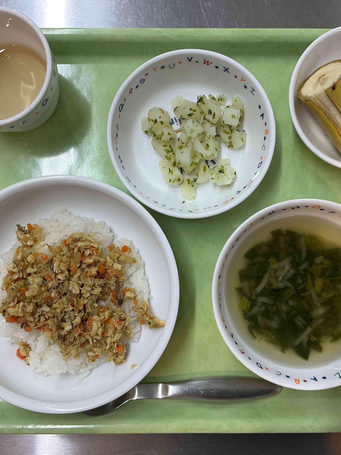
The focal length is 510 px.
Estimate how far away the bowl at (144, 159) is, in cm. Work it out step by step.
Opposite edges: (191, 49), (191, 218)
True span parallel to the image plane ≈ 11.8 cm
Apparent span = 218 − 49 = 169 px
Distance = focal length × true span / apparent span = 510 × 11.8 / 169 = 35.6 cm
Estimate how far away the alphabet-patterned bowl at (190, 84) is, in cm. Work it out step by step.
Opposite edges: (107, 133), (276, 133)
True span parallel to the image plane ≈ 11.8 cm
Apparent span = 276 − 107 = 169 px
Distance = focal length × true span / apparent span = 510 × 11.8 / 169 = 35.6 cm
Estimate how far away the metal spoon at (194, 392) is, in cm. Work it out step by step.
Opposite edges: (84, 411), (281, 390)
True span parallel to the image plane ≈ 14.0 cm
Apparent span = √((281 − 84)² + (411 − 390)²) = 198 px
Distance = focal length × true span / apparent span = 510 × 14.0 / 198 = 36.1 cm
